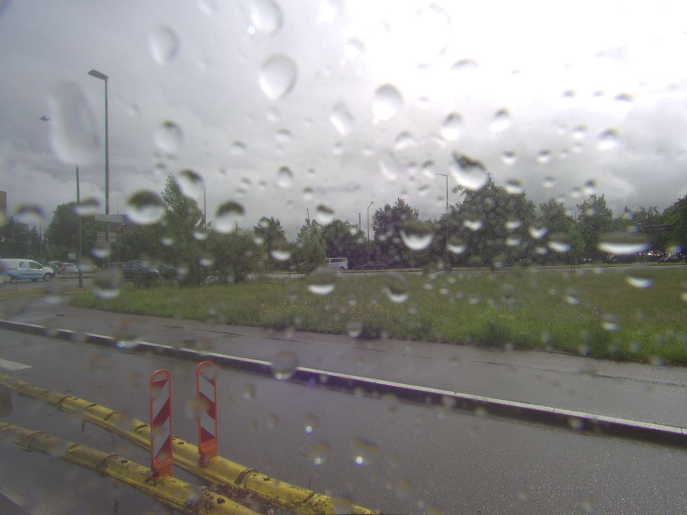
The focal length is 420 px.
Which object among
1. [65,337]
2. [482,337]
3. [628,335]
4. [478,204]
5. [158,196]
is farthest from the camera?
[478,204]

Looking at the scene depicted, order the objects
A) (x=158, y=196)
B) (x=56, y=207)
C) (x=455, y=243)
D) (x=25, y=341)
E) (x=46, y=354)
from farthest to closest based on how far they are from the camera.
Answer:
(x=455, y=243) → (x=158, y=196) → (x=56, y=207) → (x=25, y=341) → (x=46, y=354)

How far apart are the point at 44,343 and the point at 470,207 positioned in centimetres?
4019

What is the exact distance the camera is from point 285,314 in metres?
9.24

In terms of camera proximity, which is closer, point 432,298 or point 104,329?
point 104,329

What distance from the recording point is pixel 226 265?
2352cm

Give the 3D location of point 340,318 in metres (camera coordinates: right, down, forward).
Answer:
(-0.06, 1.31, 9.44)

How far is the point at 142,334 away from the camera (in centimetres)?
878

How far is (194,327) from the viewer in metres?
9.49

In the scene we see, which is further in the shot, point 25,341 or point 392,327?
point 25,341

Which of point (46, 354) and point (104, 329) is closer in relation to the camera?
point (46, 354)

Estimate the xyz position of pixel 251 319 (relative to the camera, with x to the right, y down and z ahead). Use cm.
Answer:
(-211, 138, 970)

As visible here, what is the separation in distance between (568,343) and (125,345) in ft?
25.9

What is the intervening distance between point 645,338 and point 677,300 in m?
10.7

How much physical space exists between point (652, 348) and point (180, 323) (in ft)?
30.1

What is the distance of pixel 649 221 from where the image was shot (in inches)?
3069

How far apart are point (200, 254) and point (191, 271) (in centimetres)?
97

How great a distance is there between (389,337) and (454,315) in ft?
8.72

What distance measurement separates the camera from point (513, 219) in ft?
135

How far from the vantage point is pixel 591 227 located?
77.5 meters

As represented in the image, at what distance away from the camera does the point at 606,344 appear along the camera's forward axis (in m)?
5.91

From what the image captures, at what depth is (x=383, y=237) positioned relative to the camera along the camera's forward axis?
68368mm

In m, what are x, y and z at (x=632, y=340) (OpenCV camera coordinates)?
(4.19, 1.15, 5.97)
